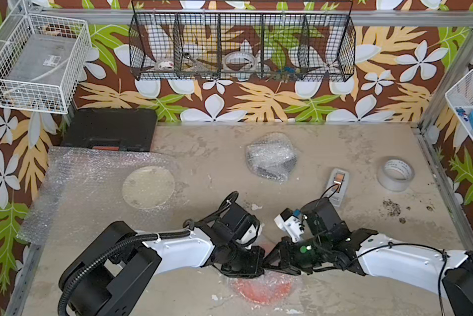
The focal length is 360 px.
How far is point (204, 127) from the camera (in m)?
1.233
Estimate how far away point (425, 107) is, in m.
1.218
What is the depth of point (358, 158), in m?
1.141
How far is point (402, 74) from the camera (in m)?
1.117
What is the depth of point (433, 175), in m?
1.129
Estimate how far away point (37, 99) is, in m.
0.809
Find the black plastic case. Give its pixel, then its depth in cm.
(120, 129), 121.0 cm
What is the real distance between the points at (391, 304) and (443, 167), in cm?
54.2
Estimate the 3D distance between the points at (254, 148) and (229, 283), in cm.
42.6
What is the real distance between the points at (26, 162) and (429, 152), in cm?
124.1
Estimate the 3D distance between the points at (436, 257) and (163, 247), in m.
0.399
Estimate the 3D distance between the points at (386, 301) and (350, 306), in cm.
9.0
